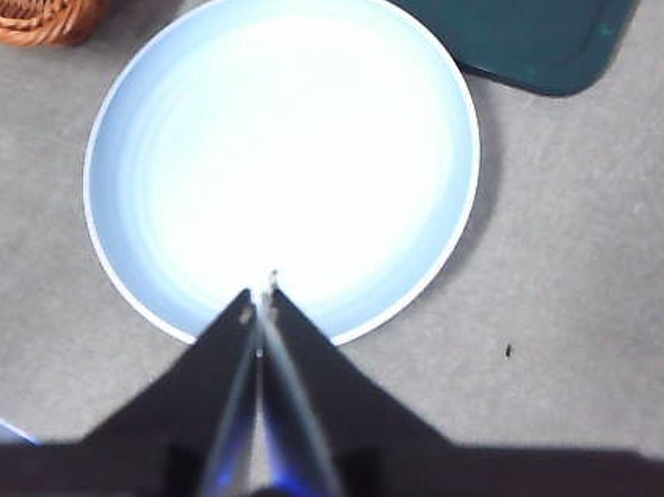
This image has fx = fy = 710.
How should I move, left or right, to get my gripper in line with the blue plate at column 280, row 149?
Right.
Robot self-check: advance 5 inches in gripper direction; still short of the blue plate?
Yes.
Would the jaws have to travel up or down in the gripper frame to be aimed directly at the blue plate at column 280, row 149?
Down.
